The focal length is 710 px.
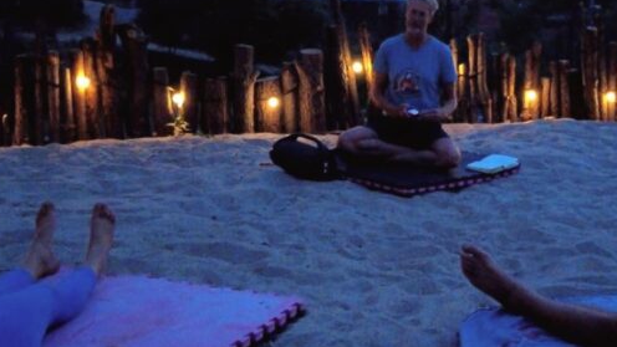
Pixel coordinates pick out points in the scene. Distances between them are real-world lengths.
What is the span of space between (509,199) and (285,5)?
1162 cm

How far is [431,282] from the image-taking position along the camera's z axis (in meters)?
3.22

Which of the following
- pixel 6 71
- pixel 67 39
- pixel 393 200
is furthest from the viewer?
pixel 67 39

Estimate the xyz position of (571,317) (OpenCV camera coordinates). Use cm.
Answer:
(92, 51, 243)

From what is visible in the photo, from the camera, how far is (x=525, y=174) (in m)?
5.09

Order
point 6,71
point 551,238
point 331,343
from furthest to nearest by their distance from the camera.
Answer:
point 6,71 > point 551,238 > point 331,343

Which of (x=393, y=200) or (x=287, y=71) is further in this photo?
(x=287, y=71)

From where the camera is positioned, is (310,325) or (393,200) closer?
(310,325)

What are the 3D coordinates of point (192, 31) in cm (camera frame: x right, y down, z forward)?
(-254, -318, 1631)

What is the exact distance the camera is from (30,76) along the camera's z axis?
19.8 feet

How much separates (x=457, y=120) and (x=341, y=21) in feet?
5.24

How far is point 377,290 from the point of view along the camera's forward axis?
10.4ft

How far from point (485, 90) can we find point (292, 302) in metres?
4.92

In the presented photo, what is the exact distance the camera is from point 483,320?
272cm

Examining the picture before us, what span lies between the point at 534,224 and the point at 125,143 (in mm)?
3487

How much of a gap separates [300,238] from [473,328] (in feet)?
4.61

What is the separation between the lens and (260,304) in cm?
296

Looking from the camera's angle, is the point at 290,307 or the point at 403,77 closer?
the point at 290,307

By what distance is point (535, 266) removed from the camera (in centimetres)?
341

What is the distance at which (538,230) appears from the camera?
3887 mm

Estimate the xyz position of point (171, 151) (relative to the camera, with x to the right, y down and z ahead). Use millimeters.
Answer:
(-1048, -185, 5813)

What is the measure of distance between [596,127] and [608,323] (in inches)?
190

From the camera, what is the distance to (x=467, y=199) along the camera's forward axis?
4506mm
